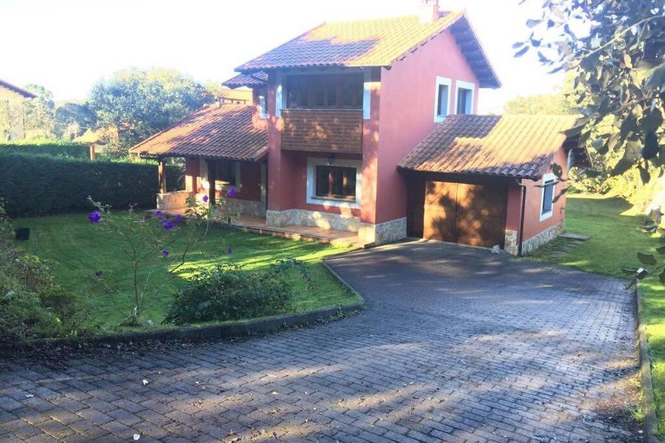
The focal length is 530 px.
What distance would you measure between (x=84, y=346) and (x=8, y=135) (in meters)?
42.4

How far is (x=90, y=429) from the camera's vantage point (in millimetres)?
4227

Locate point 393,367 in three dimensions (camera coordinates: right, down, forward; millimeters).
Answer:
(773, 1841, 6621)

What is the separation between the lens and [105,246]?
1708 cm

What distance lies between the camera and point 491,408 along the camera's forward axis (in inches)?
220

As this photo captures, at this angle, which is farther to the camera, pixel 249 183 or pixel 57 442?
pixel 249 183

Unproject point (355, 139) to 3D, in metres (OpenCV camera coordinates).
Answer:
(0.76, -2.72, 17.36)

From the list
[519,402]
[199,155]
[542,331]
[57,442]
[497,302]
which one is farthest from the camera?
[199,155]

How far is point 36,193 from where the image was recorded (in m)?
20.4

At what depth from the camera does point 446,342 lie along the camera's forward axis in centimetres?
809

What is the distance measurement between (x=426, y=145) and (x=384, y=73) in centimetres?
347

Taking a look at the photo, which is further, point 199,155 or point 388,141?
point 199,155

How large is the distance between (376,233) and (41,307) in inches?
486

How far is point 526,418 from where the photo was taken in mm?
5434

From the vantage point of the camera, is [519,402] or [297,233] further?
[297,233]

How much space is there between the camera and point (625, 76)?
11.1 ft

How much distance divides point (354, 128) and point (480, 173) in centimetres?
431

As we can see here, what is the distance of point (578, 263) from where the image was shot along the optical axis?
17125 millimetres

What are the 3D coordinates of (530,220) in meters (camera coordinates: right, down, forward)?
(6.72, -0.02, 17.81)

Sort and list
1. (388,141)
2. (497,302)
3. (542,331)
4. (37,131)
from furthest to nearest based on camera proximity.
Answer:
1. (37,131)
2. (388,141)
3. (497,302)
4. (542,331)

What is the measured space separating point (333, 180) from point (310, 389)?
1424cm

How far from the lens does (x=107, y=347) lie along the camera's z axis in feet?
19.7

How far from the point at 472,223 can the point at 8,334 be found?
1487cm
